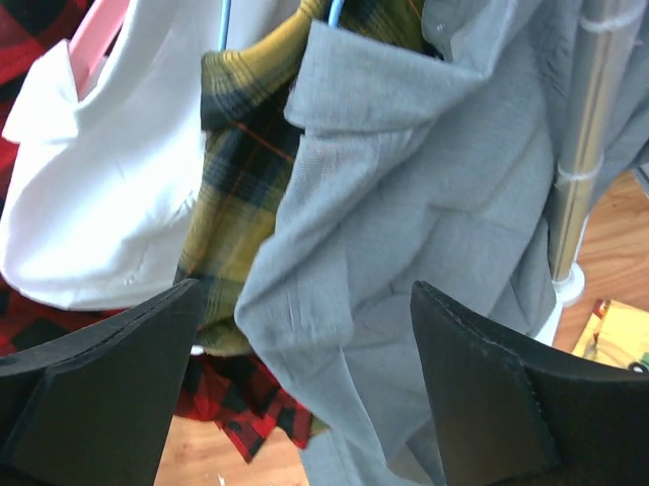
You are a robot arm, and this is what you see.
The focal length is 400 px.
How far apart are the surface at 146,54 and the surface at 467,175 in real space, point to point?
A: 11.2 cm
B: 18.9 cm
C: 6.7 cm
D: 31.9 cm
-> B: 18.9 cm
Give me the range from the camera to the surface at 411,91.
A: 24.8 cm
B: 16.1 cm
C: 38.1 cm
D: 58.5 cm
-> B: 16.1 cm
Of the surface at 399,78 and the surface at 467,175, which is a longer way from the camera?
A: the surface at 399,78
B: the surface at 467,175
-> B: the surface at 467,175
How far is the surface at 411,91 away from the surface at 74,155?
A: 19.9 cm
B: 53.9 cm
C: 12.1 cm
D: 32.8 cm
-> A: 19.9 cm
